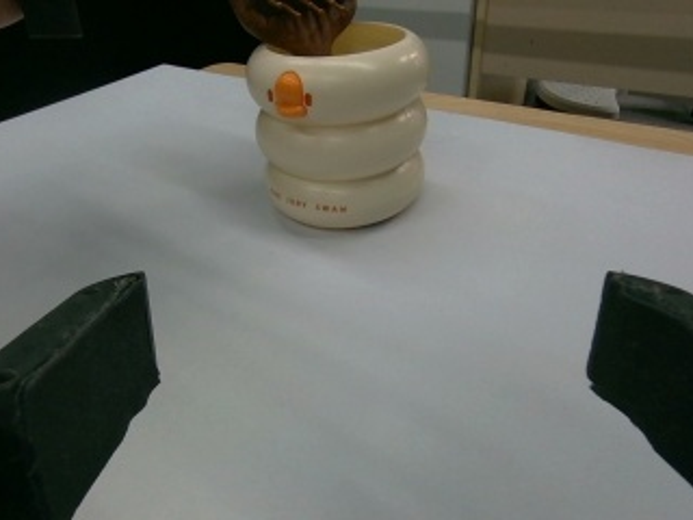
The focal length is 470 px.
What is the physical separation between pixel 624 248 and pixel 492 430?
144 mm

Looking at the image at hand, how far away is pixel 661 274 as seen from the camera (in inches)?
9.54

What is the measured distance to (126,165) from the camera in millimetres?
378

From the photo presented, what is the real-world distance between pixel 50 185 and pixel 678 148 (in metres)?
0.50

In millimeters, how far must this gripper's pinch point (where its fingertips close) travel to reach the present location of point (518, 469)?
102

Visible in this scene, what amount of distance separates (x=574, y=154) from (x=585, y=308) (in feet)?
0.55

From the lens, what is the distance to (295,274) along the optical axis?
25.7 centimetres

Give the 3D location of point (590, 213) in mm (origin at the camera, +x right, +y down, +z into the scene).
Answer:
(147, -28, 290)

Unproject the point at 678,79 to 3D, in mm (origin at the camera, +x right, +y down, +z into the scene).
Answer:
(819, -446, 1184)

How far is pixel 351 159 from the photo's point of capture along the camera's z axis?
255 millimetres

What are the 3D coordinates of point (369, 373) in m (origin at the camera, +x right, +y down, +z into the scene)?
(0.010, 0.049, 0.202)

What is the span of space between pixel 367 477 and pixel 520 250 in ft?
0.51

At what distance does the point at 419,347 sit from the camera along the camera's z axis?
212mm

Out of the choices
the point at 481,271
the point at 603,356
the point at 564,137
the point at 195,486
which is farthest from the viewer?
the point at 564,137

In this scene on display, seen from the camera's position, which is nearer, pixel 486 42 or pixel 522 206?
pixel 522 206

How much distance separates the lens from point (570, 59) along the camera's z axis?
4.233 ft

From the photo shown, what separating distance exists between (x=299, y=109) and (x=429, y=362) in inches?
5.38

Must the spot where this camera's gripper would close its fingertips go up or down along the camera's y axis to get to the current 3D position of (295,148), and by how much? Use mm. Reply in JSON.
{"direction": "up", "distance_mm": 67}

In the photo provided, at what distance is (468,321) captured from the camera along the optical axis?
223 mm

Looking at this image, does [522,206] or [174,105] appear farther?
[174,105]

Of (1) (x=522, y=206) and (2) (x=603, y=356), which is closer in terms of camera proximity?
(2) (x=603, y=356)

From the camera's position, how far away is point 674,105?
181.7 centimetres

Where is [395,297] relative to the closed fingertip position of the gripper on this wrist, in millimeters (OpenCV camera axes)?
(20, 13, 126)

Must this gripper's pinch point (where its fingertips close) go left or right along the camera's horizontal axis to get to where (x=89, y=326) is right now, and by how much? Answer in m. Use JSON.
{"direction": "left", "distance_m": 0.043}

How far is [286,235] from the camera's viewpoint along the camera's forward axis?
0.29 metres

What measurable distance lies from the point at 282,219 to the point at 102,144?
0.747 ft

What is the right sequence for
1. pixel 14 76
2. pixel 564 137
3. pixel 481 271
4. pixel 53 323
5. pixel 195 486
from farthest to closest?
pixel 14 76 > pixel 564 137 > pixel 481 271 > pixel 195 486 > pixel 53 323
